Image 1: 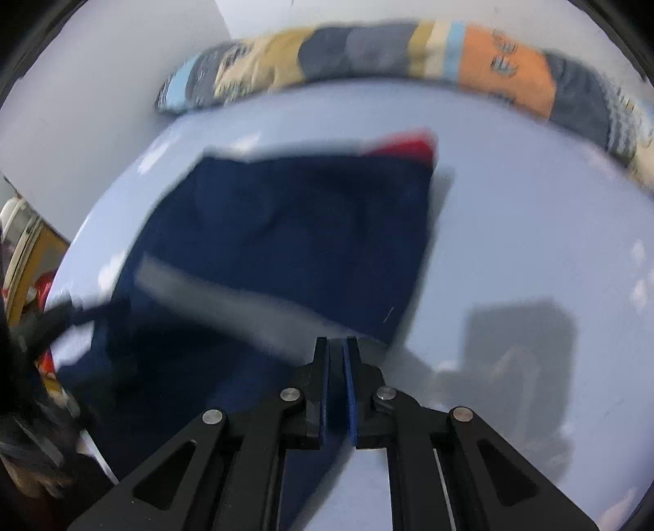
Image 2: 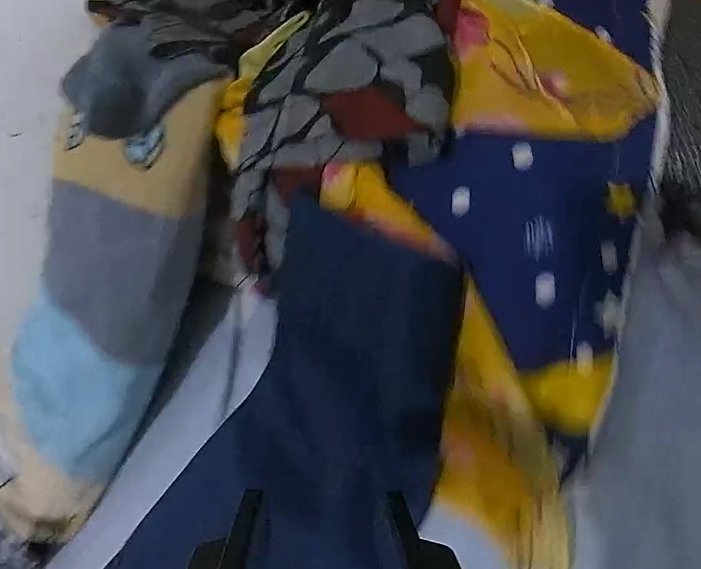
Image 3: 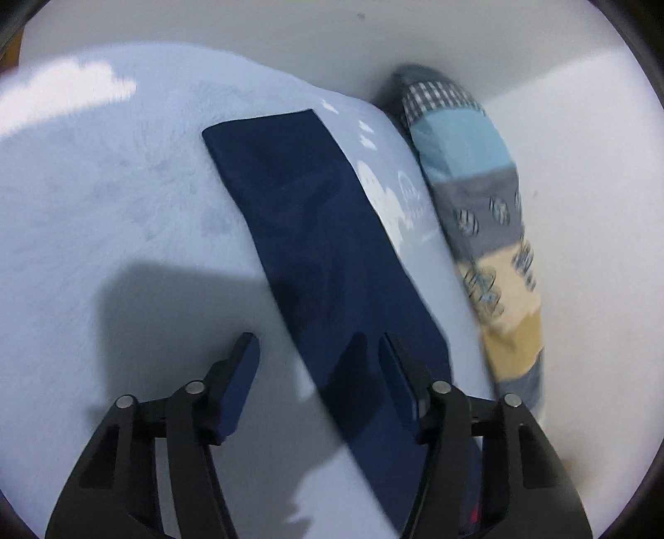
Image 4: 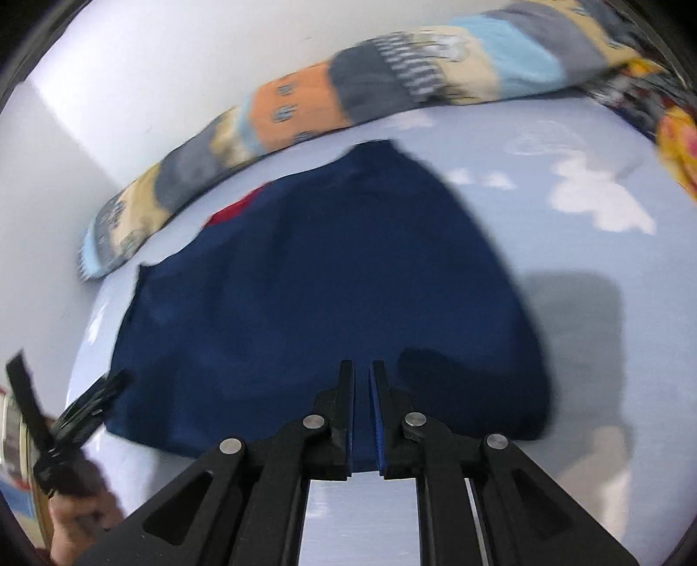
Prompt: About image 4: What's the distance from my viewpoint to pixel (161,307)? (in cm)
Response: 30.6

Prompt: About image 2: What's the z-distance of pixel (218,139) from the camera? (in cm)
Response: 33.3

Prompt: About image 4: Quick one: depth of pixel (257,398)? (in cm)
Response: 17.9

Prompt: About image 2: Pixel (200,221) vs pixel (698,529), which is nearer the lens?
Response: pixel (698,529)

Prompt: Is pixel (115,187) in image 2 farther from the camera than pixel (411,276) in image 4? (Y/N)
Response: Y

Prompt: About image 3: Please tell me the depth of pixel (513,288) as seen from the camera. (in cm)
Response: 33.9

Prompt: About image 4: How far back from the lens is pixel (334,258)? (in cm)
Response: 22.0

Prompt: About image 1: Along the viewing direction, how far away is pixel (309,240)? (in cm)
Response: 17.3

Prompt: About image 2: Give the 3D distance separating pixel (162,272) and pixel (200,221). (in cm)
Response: 5.0

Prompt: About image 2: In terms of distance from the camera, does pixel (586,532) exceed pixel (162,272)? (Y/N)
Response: N

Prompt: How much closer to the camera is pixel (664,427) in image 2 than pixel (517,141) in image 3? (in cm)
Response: 41.9

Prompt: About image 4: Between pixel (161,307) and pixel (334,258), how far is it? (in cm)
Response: 26.5

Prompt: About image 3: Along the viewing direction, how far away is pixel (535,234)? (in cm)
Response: 64.3

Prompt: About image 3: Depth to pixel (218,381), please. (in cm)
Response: 6.9

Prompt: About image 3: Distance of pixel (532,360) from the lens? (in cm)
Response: 33.8

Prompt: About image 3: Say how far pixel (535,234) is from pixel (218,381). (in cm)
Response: 97.1

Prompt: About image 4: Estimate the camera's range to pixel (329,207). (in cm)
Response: 25.6

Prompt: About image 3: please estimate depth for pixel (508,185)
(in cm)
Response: 31.6

